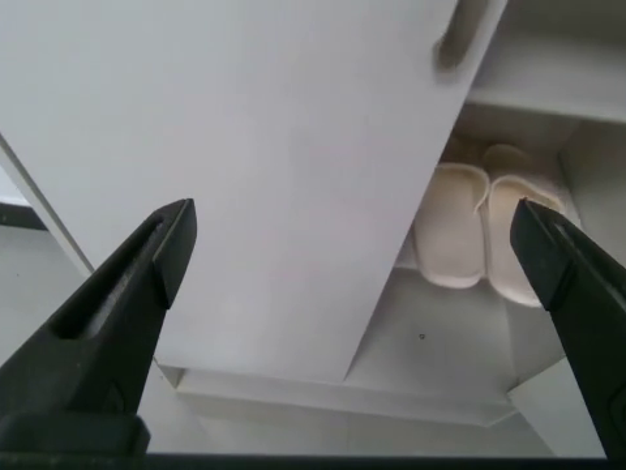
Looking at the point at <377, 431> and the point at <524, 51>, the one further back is the point at <377, 431>.
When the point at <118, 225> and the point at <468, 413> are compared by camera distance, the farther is the point at <468, 413>.
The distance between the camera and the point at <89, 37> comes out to 0.242 m.
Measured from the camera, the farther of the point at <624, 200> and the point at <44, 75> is the point at <624, 200>.
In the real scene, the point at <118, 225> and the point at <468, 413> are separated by 0.504 m, point to point.
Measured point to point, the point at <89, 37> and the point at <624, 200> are 0.430 m apart.
